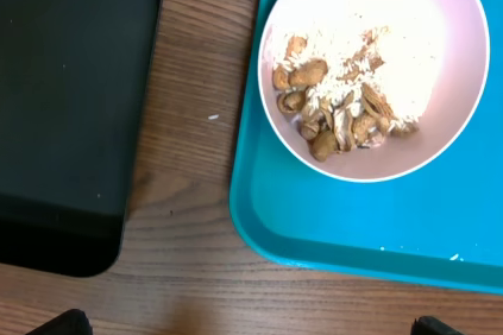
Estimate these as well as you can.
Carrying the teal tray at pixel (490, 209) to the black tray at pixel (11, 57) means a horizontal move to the left in the frame.
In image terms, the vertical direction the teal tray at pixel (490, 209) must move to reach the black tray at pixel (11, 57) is up.
